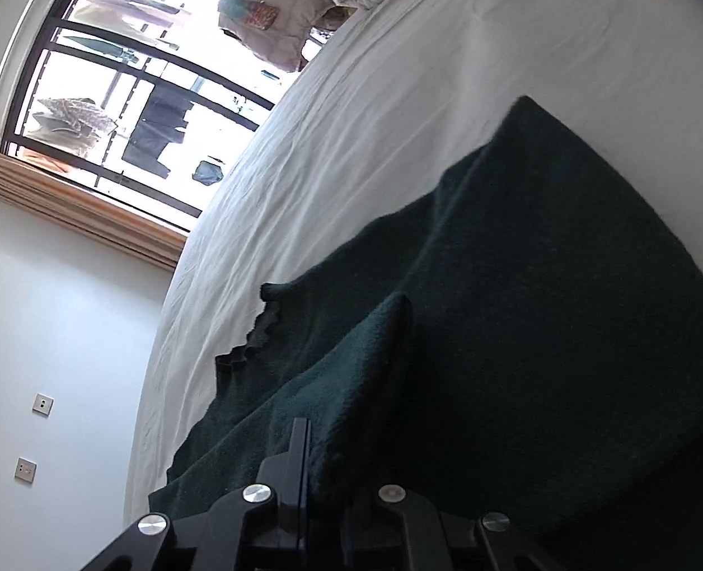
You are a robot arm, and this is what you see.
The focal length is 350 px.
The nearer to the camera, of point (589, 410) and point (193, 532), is point (193, 532).
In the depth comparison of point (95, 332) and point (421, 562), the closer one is point (421, 562).
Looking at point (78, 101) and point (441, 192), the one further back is point (78, 101).
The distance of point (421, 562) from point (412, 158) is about 10 inches.
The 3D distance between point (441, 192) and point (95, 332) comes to 76 inches.
